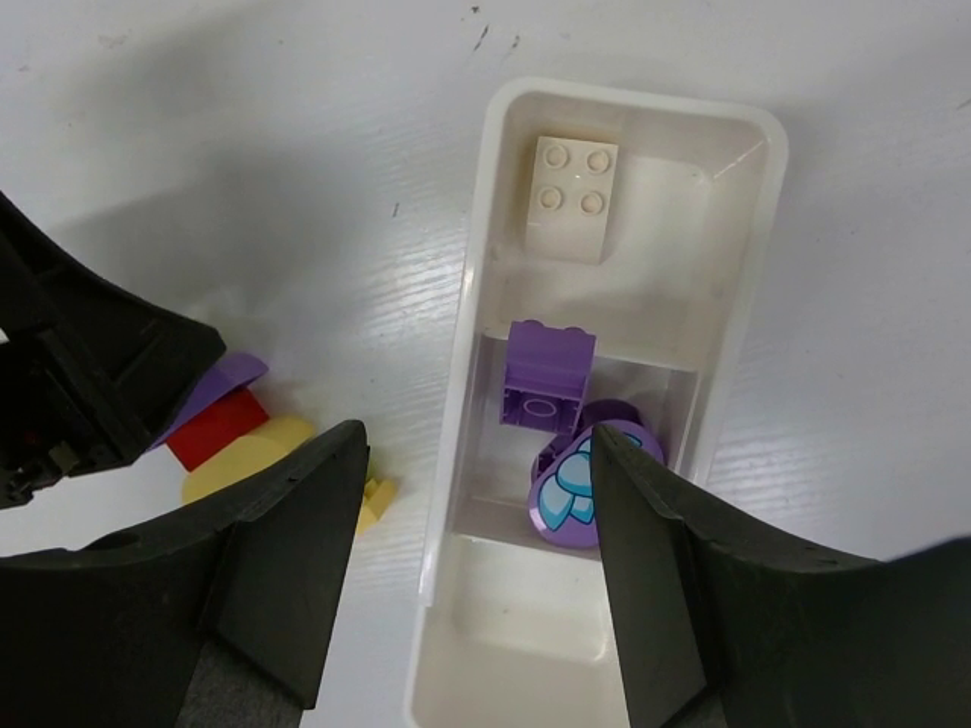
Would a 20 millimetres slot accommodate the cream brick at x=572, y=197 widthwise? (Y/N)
N
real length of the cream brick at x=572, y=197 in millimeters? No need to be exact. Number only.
48
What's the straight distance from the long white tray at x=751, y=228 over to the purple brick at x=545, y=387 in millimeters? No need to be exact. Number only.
89
